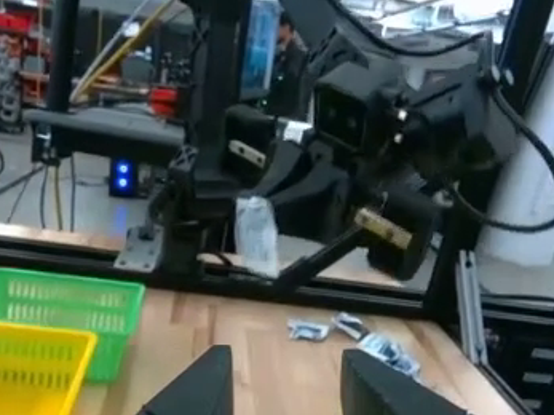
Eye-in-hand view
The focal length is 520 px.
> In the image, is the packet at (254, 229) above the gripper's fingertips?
yes
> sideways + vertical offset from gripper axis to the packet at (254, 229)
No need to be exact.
left 5 mm and down 29 mm
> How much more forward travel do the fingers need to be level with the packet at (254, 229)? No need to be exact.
232 mm
